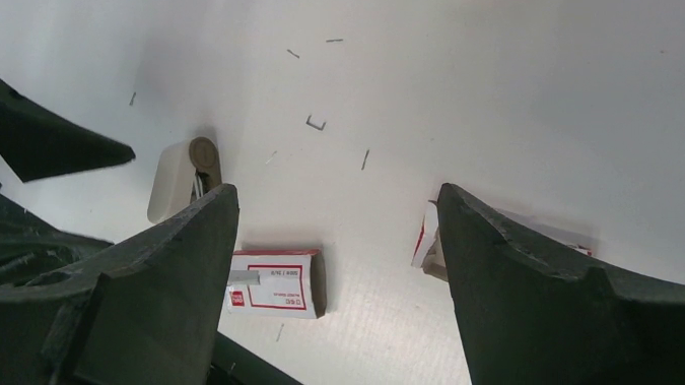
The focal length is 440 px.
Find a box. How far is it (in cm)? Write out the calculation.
Location: (289, 293)
Edges: (275, 250), (275, 316)
Apparent size = 316 - 250 = 66 px
Real size ≈ 3.9 cm
Depth = focal length * real size / apparent size = 440 * 3.9 / 66 = 26.0 cm
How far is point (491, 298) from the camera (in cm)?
9.8
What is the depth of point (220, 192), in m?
0.131
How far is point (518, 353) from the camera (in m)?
0.085
